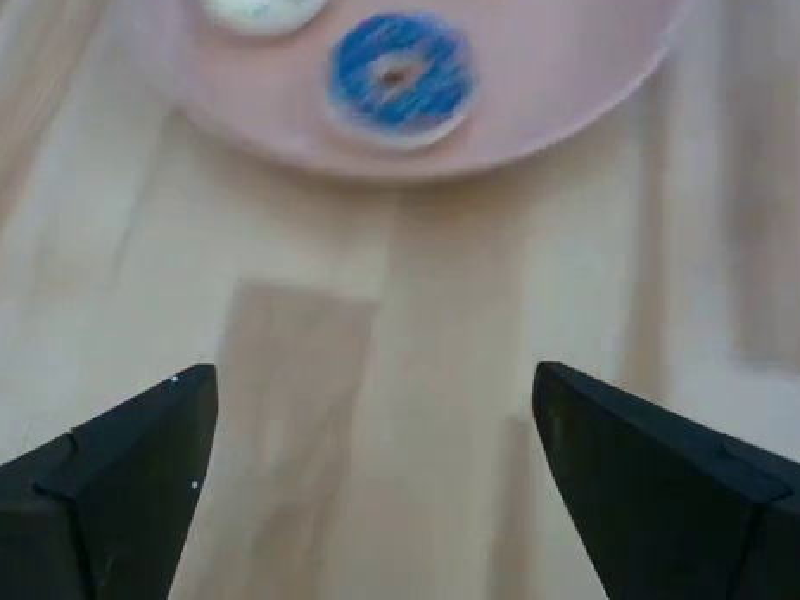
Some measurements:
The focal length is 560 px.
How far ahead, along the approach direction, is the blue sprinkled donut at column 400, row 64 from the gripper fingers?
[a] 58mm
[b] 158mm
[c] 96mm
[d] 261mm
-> c
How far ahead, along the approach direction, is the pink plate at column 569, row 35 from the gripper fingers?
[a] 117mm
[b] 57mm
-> a
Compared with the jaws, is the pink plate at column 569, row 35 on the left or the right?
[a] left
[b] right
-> b
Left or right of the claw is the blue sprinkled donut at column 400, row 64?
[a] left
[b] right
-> b
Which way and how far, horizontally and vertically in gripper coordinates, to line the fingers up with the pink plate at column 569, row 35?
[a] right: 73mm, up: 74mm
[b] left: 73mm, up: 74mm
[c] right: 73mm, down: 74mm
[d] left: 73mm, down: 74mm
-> a
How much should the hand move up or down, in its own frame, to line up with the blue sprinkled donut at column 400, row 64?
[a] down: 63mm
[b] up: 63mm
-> b
